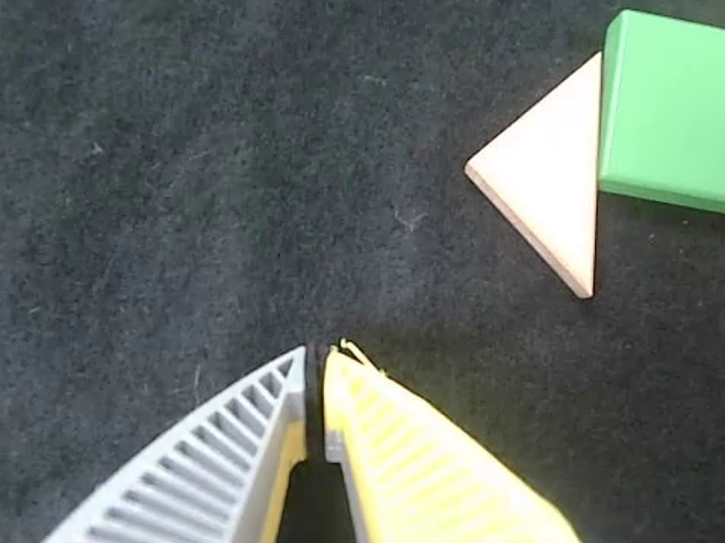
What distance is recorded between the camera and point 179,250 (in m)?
0.138

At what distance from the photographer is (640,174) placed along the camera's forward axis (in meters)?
0.136

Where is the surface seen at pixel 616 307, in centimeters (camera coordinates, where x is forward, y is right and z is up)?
(14.0, 5.1, -0.7)

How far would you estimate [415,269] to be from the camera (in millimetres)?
139

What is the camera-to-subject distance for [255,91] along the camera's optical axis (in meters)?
0.140

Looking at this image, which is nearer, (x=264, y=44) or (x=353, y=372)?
(x=353, y=372)

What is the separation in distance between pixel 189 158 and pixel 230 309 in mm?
32

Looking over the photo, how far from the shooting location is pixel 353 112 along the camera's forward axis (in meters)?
0.141

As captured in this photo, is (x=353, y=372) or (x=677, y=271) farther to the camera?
(x=677, y=271)

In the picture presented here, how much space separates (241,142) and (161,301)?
36 millimetres

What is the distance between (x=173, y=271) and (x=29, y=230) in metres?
0.030

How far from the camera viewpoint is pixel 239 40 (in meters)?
0.141

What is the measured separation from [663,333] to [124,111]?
118 mm

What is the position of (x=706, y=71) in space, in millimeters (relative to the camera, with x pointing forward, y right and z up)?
(137, 68, 39)

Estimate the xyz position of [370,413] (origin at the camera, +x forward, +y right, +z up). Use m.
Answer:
(0.110, 0.001, -0.023)

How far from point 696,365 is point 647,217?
0.031 meters

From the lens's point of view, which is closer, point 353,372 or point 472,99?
point 353,372

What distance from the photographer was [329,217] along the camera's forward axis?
0.457ft

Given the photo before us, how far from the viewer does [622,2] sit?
0.475 ft

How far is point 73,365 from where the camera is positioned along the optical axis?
0.136 meters

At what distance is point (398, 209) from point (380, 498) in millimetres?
64
